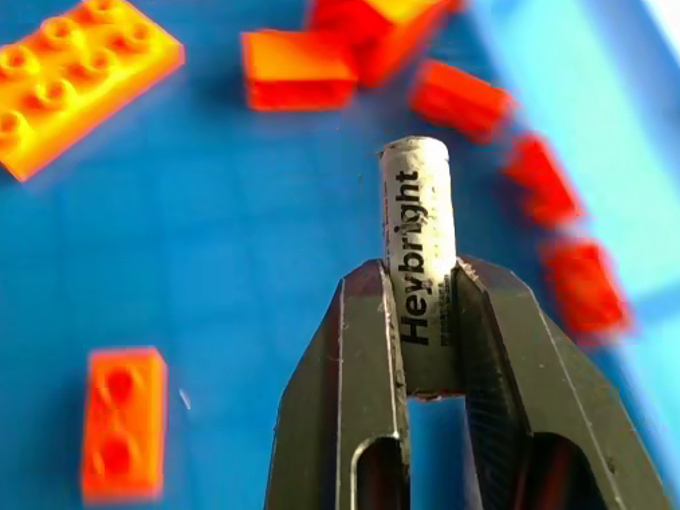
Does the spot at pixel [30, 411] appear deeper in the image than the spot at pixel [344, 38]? No.
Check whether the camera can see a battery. Yes.
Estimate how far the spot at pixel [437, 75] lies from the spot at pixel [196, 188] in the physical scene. 84 millimeters.
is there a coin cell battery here No.
